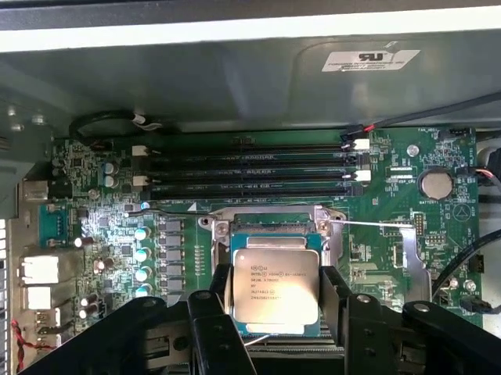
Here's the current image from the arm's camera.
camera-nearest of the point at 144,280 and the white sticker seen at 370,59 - the white sticker seen at 370,59
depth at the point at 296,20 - 0.068 meters
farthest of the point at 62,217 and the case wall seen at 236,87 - the point at 62,217
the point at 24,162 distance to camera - 0.171 meters
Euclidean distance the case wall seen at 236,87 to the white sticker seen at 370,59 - 0.056 meters
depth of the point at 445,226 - 0.212 meters
